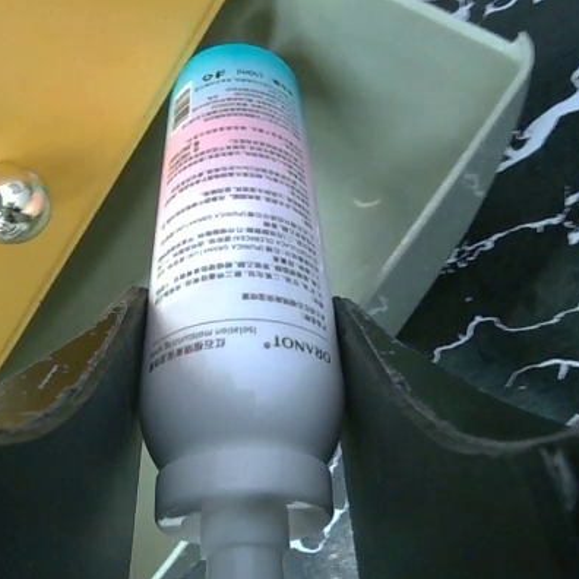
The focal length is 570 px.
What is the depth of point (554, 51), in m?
0.22
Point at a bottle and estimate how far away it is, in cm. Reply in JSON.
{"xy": [240, 372], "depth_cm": 10.7}
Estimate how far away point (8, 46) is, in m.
0.14
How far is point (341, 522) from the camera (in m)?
0.24
